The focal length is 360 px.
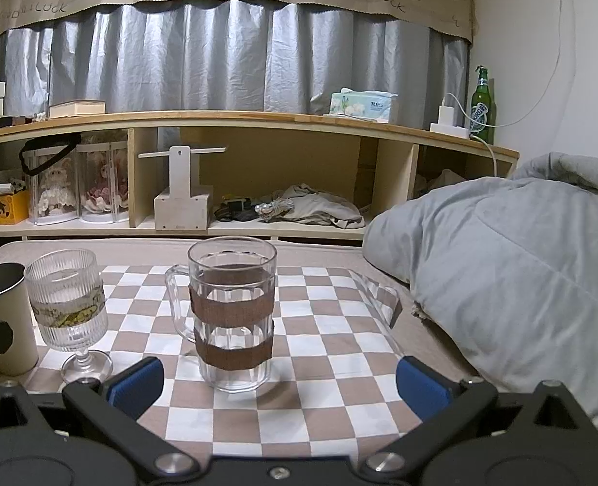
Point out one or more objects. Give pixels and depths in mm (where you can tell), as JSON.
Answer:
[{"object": "brown-and-white checked cloth", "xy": [314, 399], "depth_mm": 307}, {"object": "glass mug", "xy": [233, 314]}]

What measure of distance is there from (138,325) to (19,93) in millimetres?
1094

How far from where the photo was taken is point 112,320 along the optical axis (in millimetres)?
389

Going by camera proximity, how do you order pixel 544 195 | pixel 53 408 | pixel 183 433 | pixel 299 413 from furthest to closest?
pixel 544 195
pixel 299 413
pixel 183 433
pixel 53 408

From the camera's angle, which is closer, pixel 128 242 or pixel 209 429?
pixel 209 429

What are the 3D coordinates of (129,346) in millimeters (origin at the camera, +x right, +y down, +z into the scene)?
(-184, 110, 349)

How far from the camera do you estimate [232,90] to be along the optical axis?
1.016m

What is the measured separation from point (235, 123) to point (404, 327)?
0.553 metres

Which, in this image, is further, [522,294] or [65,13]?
[65,13]

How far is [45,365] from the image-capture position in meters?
0.295

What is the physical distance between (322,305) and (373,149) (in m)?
0.753

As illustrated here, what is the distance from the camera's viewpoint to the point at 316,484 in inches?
1.88

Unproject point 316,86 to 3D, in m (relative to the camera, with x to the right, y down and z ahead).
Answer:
(0.060, -0.496, 1.064)

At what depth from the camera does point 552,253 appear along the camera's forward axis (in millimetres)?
409

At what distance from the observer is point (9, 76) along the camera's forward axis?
83.6 centimetres

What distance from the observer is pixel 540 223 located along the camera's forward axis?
46.9 cm

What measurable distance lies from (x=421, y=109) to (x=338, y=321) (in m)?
0.926

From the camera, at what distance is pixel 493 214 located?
546mm
